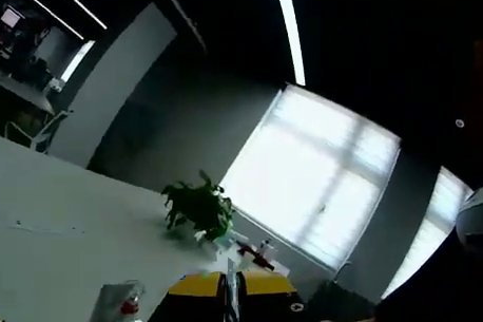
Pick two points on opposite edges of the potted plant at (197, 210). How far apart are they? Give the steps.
True span ≈ 34.9 cm
Edge pixels: (185, 183), (211, 241)
Span in the image = √((211 − 185)² + (241 − 183)²) = 64 px
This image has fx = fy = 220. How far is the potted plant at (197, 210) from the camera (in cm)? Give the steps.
Depth = focal length × true span / span in the image = 220 × 34.9 / 64 = 120.0 cm
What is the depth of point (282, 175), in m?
2.615
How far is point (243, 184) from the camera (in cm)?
275.4
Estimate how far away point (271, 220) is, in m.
2.532
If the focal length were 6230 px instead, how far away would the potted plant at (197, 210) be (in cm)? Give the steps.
Depth = focal length × true span / span in the image = 6230 × 34.9 / 64 = 3397.3 cm
